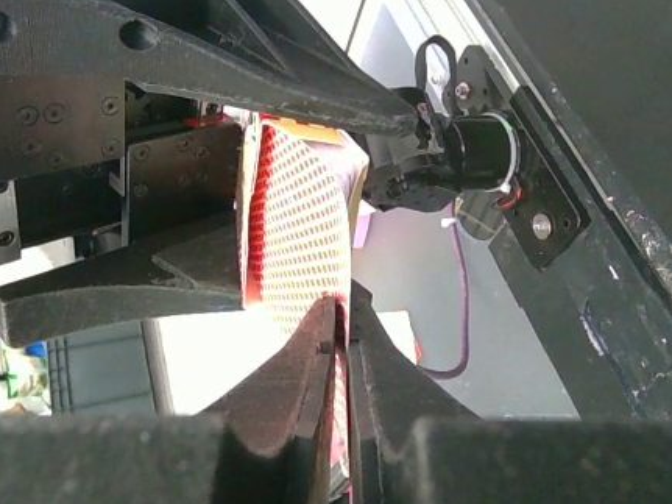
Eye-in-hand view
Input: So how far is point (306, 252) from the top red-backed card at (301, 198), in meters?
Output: 0.014 meters
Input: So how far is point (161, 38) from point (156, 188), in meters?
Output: 0.073 meters
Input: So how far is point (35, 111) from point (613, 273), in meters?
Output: 0.377 meters
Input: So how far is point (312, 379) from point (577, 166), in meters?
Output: 0.399 meters
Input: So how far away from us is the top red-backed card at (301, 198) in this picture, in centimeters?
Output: 16.2 centimeters
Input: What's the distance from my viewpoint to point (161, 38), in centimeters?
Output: 16.2 centimeters
